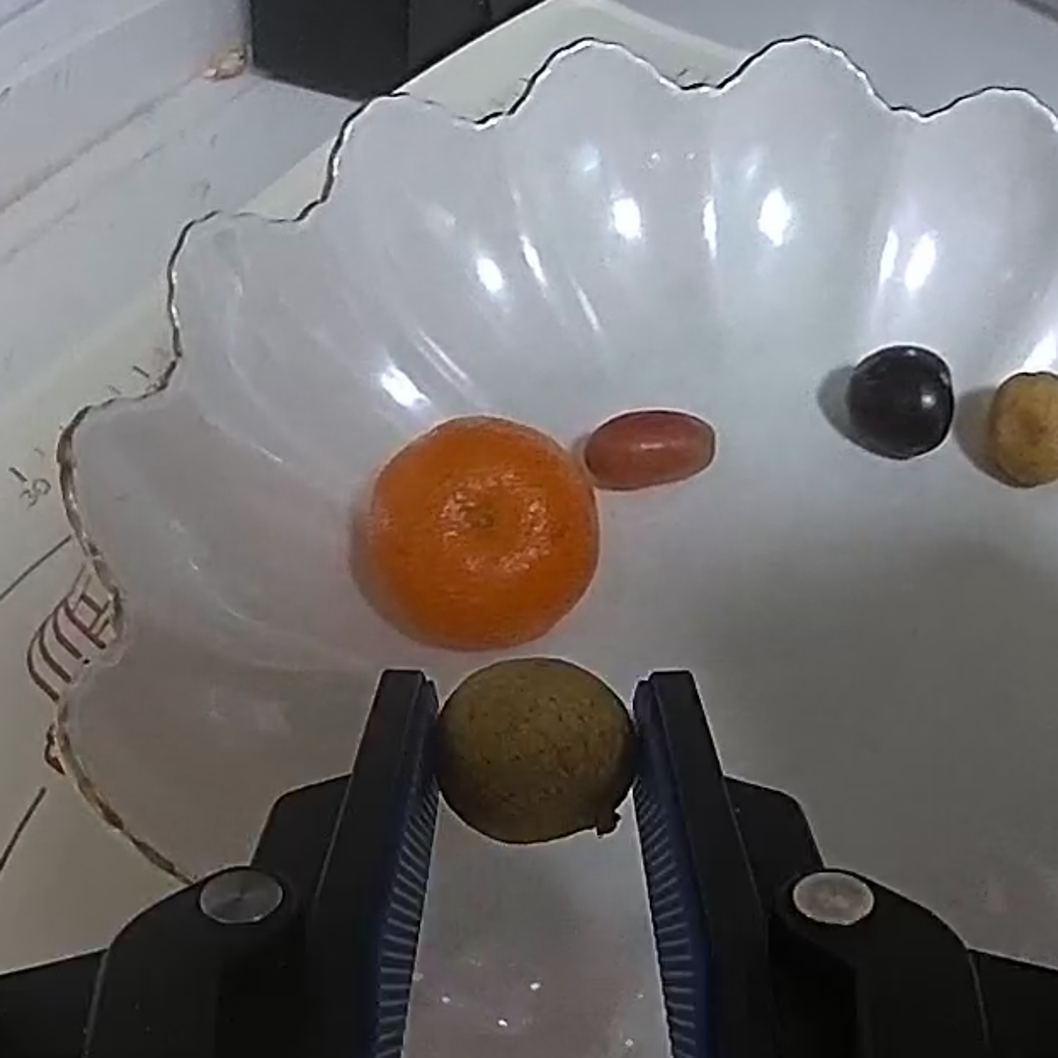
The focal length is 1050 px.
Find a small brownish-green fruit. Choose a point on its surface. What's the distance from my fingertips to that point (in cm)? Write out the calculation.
Where the fingertips would meet: at (531, 709), depth ≈ 13.1 cm
Small brownish-green fruit: at (534, 749), depth ≈ 10.9 cm
Ahead = object depth - fingertip depth = 10.9 - 13.1 = -2.2 cm
Right of the fingertips ≈ 0.0 cm
Down from the fingertips ≈ -0.1 cm
Total distance = sqrt(ahead^2 + right^2 + down^2) = sqrt((-2.2)^2 + 0.0^2 + (-0.1)^2) = 2.2 cm
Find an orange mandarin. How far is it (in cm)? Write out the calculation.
Position in the image: (483, 533)
Edge pixels: (352, 534), (599, 534)
Apparent size = 599 - 352 = 247 px
Actual size ≈ 5.1 cm
Distance from the camera = focal length * actual size / apparent size = 1050 * 5.1 / 247 = 21.7 cm
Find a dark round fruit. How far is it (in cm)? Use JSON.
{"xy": [900, 400], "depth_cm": 24.7}
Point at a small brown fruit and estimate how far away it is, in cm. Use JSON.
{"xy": [1036, 426], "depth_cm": 23.6}
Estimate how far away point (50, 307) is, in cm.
32.0
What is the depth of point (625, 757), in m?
0.111
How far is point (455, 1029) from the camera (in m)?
0.142
